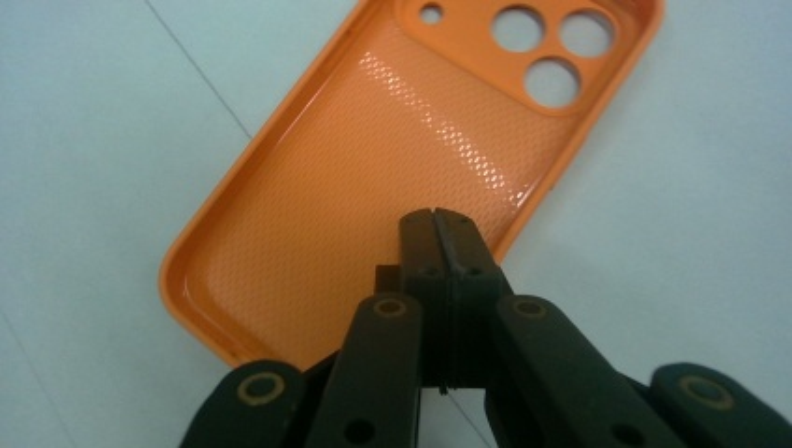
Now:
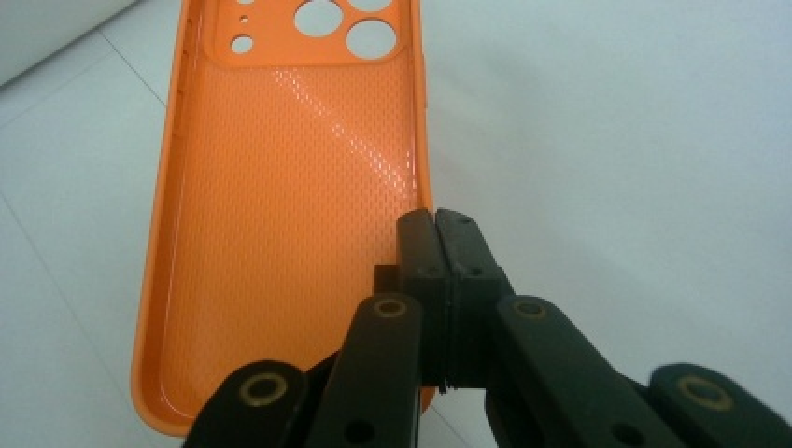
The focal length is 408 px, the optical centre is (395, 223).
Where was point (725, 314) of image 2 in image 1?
out of view
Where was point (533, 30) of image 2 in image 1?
out of view
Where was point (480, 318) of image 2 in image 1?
on the gripper
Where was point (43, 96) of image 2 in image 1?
out of view
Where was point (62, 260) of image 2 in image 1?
out of view
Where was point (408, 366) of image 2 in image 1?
on the gripper
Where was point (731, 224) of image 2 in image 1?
out of view
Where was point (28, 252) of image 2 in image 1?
out of view
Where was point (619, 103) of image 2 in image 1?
out of view
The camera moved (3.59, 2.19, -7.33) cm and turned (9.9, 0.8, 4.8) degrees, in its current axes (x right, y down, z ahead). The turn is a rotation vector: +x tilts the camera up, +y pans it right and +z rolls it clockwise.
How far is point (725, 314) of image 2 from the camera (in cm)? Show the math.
Same point in image 1: out of view, so can't triangulate
Depth by eye ≈ 16.2 cm
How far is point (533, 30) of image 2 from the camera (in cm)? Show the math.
Same point in image 1: out of view, so can't triangulate
Depth by eye ≈ 21.9 cm
